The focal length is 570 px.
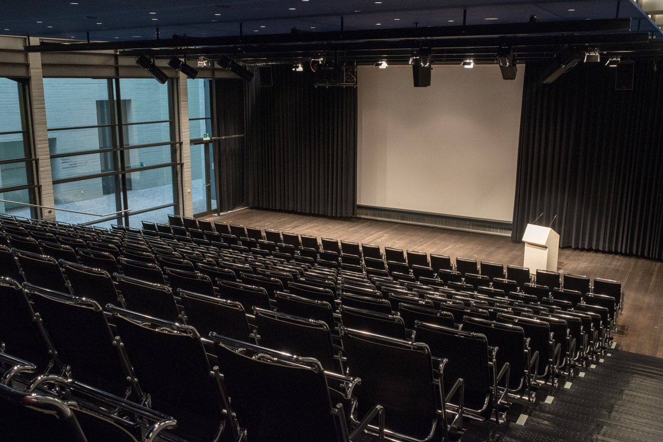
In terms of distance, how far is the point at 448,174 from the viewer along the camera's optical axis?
15695 mm

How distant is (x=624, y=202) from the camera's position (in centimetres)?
1340

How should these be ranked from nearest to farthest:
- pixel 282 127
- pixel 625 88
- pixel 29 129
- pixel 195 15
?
pixel 195 15 → pixel 625 88 → pixel 29 129 → pixel 282 127

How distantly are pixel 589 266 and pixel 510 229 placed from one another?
2661 millimetres

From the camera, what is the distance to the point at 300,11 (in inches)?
281

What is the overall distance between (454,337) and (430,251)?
33.1 feet

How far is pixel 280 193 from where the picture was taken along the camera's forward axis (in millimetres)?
18406

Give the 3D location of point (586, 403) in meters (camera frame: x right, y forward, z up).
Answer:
(2.24, 5.00, -1.60)

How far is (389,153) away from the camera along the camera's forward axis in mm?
16531

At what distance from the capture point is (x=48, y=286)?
4785 millimetres

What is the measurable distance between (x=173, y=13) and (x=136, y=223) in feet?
30.1

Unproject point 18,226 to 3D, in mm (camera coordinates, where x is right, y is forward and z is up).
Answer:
(-4717, 8609, -86)

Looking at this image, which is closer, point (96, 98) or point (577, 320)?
point (577, 320)

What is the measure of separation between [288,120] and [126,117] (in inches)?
198

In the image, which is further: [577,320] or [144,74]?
[144,74]

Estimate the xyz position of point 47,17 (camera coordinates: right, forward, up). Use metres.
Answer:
(-4.06, 8.16, 2.91)

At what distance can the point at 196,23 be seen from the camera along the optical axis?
8828 millimetres

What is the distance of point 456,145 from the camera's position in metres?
15.4

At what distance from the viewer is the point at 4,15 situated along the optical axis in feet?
25.7

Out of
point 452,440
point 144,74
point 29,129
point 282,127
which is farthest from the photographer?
point 282,127

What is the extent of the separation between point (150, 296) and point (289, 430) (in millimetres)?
2103

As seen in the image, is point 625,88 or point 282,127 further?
point 282,127

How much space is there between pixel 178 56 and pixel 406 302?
11.3 meters
